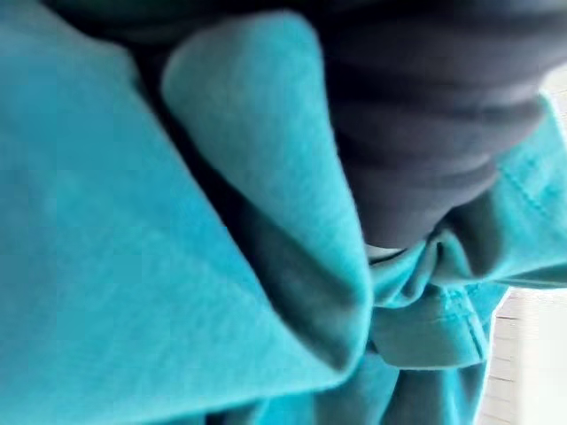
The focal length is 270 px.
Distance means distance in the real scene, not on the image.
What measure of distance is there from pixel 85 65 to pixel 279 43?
36 mm

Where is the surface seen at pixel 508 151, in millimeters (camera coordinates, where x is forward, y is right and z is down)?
(74, 60, -19)

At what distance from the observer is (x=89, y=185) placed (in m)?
0.047

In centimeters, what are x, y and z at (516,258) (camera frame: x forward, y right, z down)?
(7.8, 6.6, 1.1)

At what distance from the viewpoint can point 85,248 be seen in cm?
4.5

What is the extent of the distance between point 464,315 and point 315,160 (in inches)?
3.33

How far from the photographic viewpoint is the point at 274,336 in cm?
6.1

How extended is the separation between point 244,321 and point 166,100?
4.8 cm

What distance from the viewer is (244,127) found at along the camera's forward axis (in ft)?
0.166

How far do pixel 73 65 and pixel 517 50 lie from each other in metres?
0.080

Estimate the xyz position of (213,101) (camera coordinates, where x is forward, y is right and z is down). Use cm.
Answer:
(5.0, -1.5, -2.2)

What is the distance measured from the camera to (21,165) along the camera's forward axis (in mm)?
42

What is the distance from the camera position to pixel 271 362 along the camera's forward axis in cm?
6.1

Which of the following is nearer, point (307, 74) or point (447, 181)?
point (307, 74)

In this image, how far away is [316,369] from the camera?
2.63 inches

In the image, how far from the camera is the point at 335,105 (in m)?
0.062

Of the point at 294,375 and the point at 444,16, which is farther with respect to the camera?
the point at 294,375

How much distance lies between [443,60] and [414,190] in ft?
0.098

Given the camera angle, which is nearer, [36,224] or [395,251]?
[36,224]

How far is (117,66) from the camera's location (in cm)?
5.2
